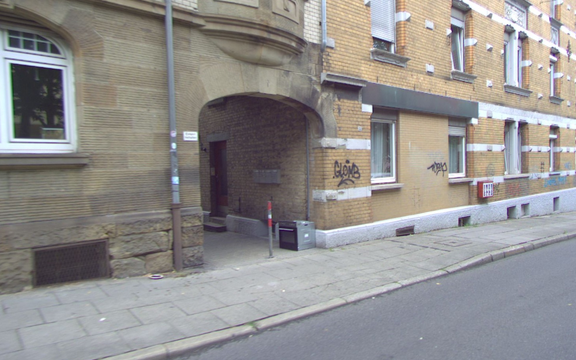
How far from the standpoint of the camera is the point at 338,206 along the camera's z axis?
28.1 feet

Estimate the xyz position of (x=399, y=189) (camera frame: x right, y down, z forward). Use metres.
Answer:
(2.90, 0.24, 10.10)

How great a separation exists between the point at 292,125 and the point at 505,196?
9125mm

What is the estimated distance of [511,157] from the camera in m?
14.7

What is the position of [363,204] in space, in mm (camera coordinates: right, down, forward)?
(1767, 539, 9109)

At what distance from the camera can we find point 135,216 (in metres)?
5.75

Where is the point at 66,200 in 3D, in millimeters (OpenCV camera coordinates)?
(-2923, 259, 5225)

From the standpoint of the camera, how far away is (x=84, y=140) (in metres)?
5.35

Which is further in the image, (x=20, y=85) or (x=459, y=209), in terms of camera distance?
(x=459, y=209)

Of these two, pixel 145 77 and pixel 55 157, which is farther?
pixel 145 77

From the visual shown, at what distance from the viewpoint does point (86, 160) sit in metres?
5.30

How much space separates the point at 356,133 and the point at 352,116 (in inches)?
14.9

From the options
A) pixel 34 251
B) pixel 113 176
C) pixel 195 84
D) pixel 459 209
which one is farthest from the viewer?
pixel 459 209

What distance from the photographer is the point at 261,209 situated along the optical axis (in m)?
10.2

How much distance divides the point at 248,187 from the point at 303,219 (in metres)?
2.35

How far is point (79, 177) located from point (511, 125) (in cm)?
1467

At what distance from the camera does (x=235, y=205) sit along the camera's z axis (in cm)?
1124

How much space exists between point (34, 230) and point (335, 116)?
229 inches

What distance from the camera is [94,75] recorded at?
5431mm

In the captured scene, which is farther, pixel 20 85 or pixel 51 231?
pixel 20 85

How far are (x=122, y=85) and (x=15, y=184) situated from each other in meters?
1.85

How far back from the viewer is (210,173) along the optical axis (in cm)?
1241

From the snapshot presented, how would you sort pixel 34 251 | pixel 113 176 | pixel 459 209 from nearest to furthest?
pixel 34 251 < pixel 113 176 < pixel 459 209
